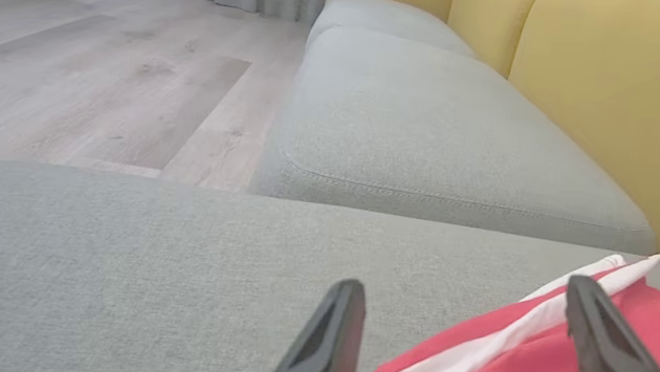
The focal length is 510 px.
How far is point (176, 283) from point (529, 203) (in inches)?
18.00

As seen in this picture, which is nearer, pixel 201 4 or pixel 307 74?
pixel 307 74

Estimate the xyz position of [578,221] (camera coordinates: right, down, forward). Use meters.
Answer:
(0.321, 0.043, 0.620)

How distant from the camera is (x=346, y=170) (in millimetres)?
628

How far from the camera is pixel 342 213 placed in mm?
463

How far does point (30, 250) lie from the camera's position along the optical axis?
0.341 m

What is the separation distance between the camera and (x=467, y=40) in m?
2.127

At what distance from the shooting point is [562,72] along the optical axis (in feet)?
3.871

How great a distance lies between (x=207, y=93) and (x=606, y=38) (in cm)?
130.7

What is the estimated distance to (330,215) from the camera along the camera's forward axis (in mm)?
451

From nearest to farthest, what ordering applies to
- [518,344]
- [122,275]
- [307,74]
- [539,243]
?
1. [518,344]
2. [122,275]
3. [539,243]
4. [307,74]

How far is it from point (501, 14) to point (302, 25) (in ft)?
6.797

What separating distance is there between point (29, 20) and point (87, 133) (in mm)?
1177

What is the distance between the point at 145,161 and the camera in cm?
134.4

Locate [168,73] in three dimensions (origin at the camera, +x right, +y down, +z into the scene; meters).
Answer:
(-0.542, -0.381, 2.028)

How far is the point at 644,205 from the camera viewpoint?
0.738 metres

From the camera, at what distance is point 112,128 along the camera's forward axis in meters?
1.497

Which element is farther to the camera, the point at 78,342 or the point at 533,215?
the point at 533,215

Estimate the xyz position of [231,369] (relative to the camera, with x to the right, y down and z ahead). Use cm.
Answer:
(-4.7, 8.9, 25.8)

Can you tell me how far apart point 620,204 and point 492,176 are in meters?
0.211

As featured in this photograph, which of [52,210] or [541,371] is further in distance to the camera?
[52,210]

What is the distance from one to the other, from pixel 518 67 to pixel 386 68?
2.134ft

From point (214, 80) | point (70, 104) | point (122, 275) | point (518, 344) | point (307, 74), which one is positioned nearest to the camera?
point (518, 344)
